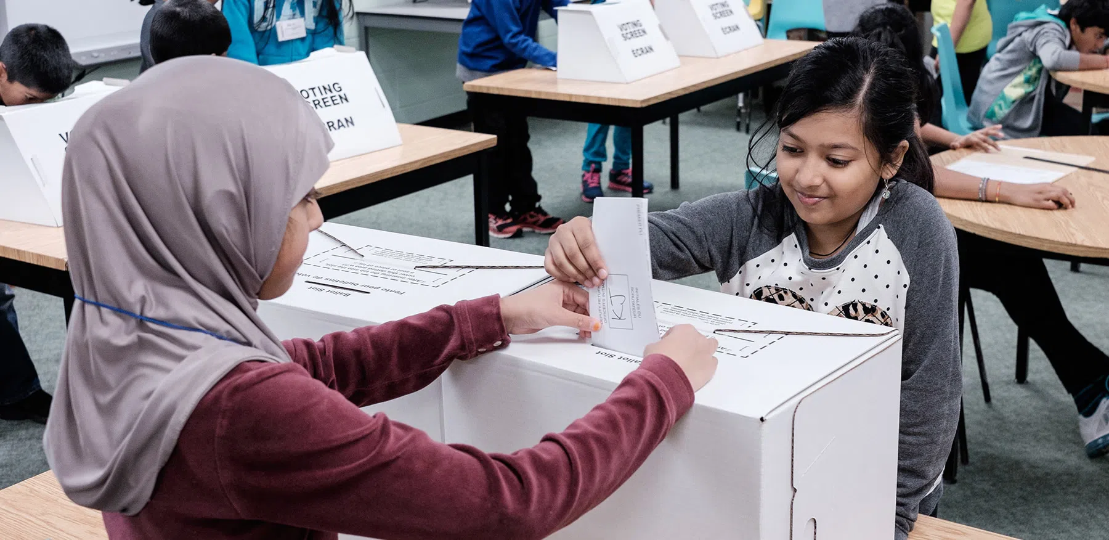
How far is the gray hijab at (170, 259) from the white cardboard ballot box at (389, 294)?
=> Estimated: 44.2 cm.
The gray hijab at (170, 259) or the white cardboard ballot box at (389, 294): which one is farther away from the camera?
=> The white cardboard ballot box.
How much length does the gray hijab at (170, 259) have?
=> About 39.7 cm.
